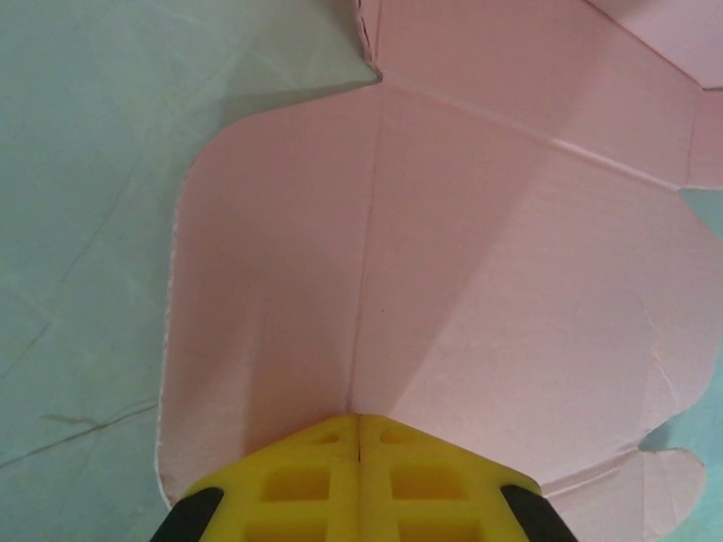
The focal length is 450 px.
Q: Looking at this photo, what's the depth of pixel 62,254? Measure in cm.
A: Around 6.3 centimetres
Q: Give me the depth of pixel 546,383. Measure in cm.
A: Around 13.5 centimetres
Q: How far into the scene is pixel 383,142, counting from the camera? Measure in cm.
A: Around 9.1 centimetres
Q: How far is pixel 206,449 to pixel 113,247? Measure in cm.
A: Around 3.9 centimetres
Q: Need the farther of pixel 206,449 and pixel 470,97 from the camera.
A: Pixel 470,97
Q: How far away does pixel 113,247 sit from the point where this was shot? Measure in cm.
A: Around 6.7 centimetres
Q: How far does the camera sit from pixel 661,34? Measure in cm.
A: Around 13.5 centimetres
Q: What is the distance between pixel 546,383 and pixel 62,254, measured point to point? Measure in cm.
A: Around 12.9 centimetres
